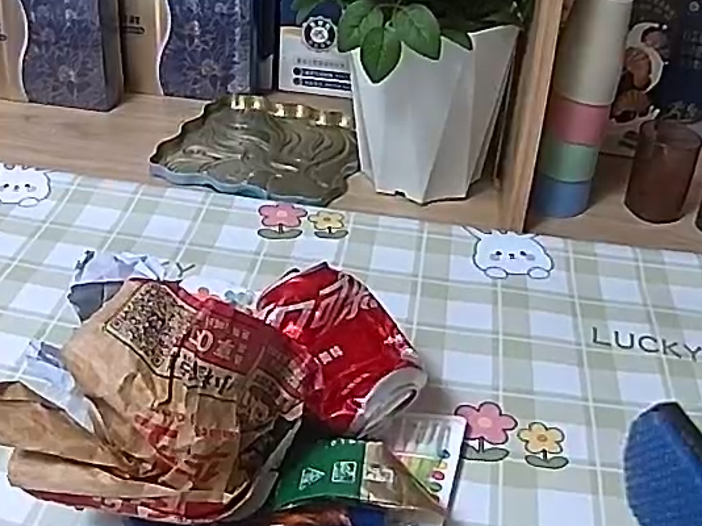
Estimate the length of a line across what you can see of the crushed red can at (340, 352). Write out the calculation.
Actual size ≈ 10.0 cm
Opposite edges: (285, 276), (387, 417)
Apparent size = √((387 − 285)² + (417 − 276)²) = 174 px
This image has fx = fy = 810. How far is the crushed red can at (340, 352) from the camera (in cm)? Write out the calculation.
Depth = focal length × actual size / apparent size = 810 × 10.0 / 174 = 46.6 cm
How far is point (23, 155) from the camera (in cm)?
87.4
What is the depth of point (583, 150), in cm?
75.9
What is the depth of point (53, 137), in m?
0.911
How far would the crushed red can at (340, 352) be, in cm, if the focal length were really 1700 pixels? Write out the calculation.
Depth = focal length × actual size / apparent size = 1700 × 10.0 / 174 = 97.7 cm
